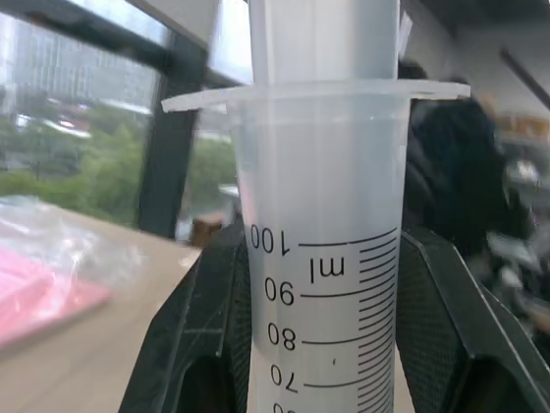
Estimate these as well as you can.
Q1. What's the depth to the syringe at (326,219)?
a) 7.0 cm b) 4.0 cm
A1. a

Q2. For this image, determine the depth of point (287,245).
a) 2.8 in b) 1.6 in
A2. a

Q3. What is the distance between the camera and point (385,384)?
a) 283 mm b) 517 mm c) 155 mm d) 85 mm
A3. d

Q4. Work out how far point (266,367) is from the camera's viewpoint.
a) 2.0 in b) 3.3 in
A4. b

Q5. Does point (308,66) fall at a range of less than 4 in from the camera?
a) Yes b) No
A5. a

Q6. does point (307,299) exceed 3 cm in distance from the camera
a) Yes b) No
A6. a

